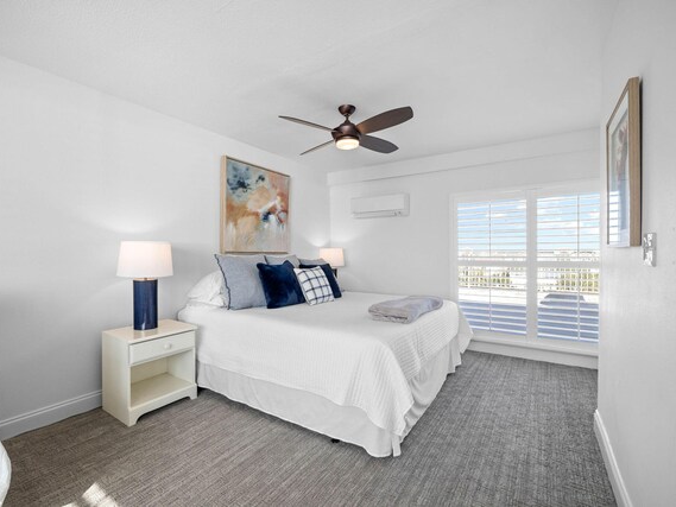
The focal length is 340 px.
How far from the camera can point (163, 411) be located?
2.49 metres

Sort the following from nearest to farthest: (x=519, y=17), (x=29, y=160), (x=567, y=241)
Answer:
(x=519, y=17) < (x=29, y=160) < (x=567, y=241)

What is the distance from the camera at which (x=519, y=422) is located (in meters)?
2.42

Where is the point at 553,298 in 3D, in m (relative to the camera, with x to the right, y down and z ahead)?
(2.32, 0.49, 3.77)

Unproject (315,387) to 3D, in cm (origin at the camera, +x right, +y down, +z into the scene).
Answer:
(-15, 85, 214)

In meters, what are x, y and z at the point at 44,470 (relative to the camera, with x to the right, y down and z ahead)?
(-1.59, 1.18, 1.77)

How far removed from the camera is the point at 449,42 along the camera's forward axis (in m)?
2.03

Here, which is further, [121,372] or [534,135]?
[534,135]

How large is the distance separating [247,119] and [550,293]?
3.63 metres

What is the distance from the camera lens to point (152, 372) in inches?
111

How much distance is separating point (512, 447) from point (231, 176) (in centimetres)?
334

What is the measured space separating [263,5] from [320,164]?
9.87ft

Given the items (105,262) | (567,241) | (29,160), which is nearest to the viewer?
(29,160)

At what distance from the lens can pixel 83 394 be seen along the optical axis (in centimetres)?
246

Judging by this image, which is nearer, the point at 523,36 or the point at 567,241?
the point at 523,36

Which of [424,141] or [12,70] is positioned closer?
[12,70]

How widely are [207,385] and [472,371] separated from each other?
2527 millimetres

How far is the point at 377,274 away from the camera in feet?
15.9

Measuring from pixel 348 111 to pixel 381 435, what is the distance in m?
2.38

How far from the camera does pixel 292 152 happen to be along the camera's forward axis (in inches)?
164

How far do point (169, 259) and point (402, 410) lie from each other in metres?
1.98

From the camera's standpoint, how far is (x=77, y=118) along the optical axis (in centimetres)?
242

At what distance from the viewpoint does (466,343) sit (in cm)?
370
